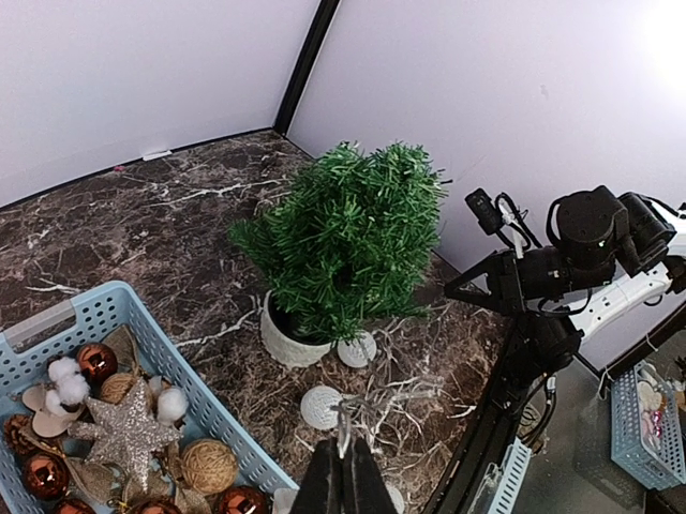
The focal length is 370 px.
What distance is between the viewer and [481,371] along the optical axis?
1.830 feet

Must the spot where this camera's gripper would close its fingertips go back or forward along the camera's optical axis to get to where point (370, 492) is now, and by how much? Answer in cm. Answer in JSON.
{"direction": "back", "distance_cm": 2.8}

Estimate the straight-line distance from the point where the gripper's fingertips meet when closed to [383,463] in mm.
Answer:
358

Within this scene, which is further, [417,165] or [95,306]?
[95,306]

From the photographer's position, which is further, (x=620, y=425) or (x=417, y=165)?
(x=620, y=425)

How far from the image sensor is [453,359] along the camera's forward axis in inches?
21.80

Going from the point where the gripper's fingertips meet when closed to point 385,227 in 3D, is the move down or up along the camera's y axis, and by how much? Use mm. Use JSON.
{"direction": "up", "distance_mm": 78}

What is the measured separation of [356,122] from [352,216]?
61.0 centimetres

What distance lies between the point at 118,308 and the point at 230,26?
54.9 cm

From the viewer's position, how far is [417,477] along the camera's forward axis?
0.390 meters

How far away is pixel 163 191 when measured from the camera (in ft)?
1.872

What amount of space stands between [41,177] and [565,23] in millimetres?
944

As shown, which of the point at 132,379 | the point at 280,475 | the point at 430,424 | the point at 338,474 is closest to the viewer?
the point at 338,474

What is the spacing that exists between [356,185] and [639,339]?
0.746 meters

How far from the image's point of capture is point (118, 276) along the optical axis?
0.429 metres

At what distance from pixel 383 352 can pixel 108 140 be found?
1.917 feet

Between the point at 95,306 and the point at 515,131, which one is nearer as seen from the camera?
the point at 95,306

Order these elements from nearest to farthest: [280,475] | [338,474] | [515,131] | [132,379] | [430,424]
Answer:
[338,474]
[280,475]
[132,379]
[430,424]
[515,131]

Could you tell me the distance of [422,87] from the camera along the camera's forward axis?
2.272 feet

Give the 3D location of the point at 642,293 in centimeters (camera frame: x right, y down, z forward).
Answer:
(47.5, 5.4, 42.5)

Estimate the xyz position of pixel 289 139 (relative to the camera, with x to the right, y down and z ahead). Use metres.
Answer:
(-0.106, -0.288, 0.856)

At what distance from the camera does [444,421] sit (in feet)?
1.519

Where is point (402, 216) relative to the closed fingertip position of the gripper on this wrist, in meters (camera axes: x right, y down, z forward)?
(0.051, -0.086, 0.188)

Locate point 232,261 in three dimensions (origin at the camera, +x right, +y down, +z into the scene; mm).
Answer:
(-149, 5, 526)

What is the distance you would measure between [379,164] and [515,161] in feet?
1.615

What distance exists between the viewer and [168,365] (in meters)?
0.329

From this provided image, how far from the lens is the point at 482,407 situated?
506mm
